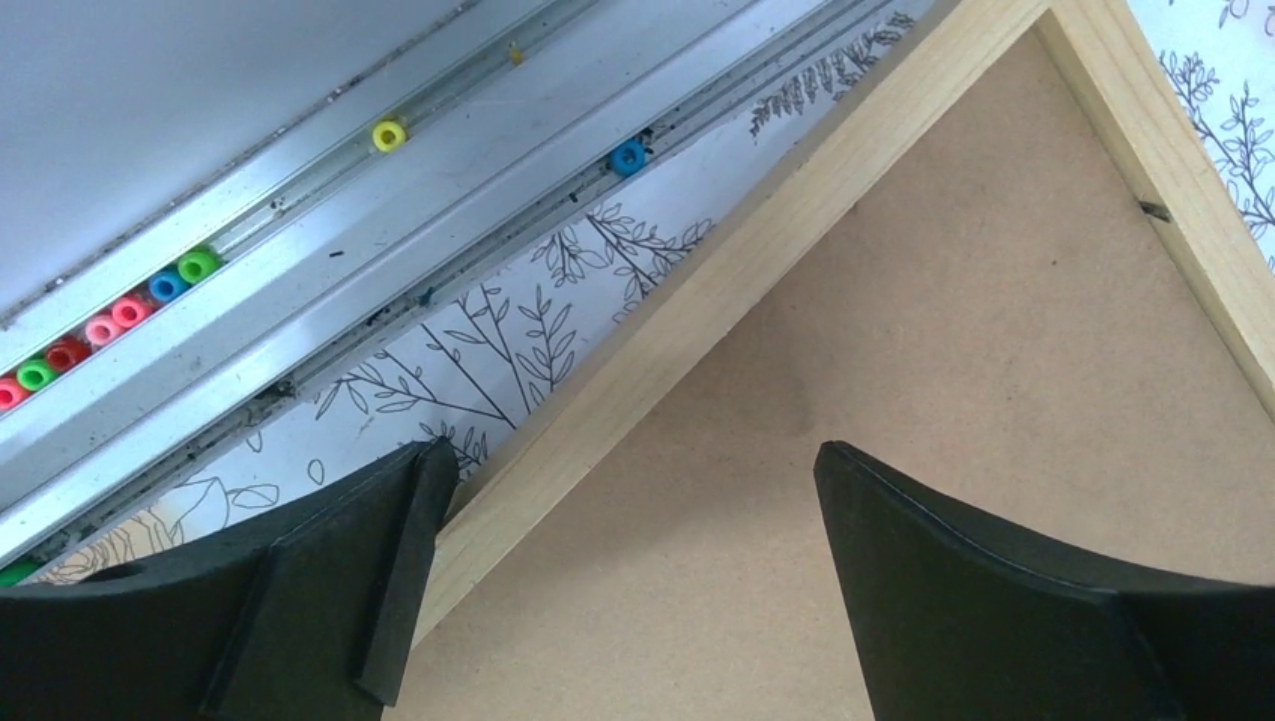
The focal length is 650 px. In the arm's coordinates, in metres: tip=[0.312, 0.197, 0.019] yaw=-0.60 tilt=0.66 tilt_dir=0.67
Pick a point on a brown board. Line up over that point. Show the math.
Brown board: pixel (981, 338)
Spot straight below the gripper: (624, 437)
Gap right in the image ≈ 0.091 m
Gap up in the image ≈ 0.022 m
Image right, in the arm's axes = (cos(yaw), sin(yaw)) = (cos(-0.60), sin(-0.60)) = (0.825, -0.565)
Image up, in the arm's axes = (-sin(yaw), cos(yaw)) = (0.565, 0.825)
Move = gap right × image right + gap up × image up = 0.091 × (0.825, -0.565) + 0.022 × (0.565, 0.825) = (0.088, -0.033) m
Goal = tip + move = (0.312, 0.197) + (0.088, -0.033) = (0.400, 0.164) m
Distance to move = √(0.088² + (-0.033)²) = 0.094 m
Lined up to begin with (within 0.02 m)? 0.094 ≥ 0.02, so no
